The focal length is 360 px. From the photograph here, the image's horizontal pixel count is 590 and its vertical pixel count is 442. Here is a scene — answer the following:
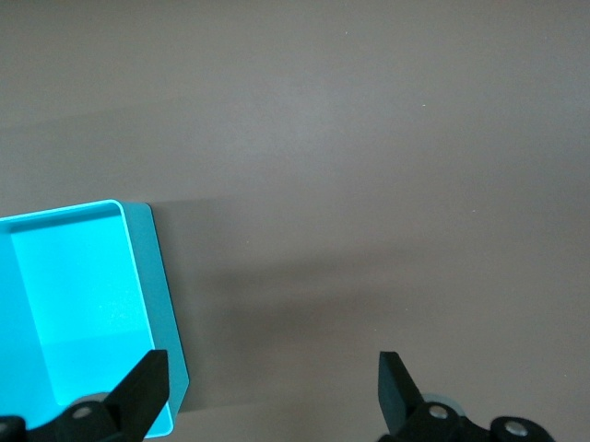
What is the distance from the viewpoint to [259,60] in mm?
510

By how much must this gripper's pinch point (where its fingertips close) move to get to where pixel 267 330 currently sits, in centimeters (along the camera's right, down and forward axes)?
(-3.7, 10.3, 39.6)

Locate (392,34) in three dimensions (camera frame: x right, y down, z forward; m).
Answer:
(0.134, -0.271, 0.505)

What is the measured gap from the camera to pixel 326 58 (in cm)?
50.9

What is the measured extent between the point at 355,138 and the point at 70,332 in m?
0.54

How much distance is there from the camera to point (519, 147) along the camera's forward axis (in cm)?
52.3

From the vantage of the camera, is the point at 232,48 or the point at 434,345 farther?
the point at 434,345

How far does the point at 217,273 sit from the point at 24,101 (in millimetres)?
377

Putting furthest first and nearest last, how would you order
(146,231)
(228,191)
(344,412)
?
(344,412) > (228,191) > (146,231)

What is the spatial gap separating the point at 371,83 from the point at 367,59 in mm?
34

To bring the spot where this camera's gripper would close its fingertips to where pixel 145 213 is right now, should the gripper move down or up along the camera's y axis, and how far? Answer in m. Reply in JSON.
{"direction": "up", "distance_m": 0.079}

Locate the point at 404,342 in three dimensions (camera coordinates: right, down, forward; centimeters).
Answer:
(16.8, 18.5, 56.2)

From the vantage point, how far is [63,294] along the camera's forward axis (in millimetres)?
553

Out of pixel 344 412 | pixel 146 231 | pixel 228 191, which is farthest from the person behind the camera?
pixel 344 412

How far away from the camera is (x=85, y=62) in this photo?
1.677ft

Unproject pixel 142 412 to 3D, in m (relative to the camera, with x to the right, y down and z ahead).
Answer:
(-0.055, 0.067, 0.126)

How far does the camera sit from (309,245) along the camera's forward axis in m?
0.54

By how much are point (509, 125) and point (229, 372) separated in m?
0.57

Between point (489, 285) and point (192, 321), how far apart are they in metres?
0.47

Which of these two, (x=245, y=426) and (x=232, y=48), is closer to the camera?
(x=232, y=48)

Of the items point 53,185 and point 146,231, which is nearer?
point 146,231

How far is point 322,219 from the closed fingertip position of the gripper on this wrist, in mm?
383

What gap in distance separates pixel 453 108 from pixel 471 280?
0.26m

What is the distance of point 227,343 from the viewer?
0.56 meters

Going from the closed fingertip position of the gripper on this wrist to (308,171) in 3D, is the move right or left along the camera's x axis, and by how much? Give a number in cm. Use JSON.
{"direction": "right", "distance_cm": 2.6}

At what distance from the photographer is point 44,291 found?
21.75 inches

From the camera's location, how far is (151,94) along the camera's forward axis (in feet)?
1.69
